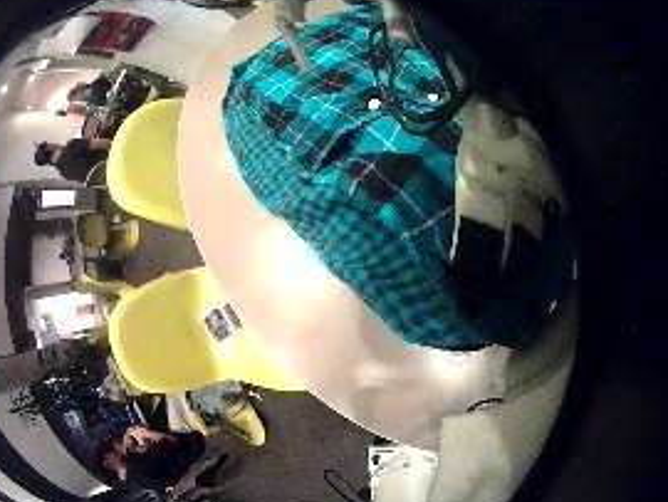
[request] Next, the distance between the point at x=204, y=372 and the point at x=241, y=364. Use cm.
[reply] 17.0 centimeters
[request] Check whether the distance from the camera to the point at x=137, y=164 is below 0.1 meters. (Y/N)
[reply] N
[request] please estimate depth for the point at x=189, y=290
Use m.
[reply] 0.554 meters
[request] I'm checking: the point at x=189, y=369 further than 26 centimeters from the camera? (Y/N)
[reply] Y
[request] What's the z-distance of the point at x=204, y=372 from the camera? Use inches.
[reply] 19.3 inches
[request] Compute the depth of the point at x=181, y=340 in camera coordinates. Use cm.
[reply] 48.2 centimeters
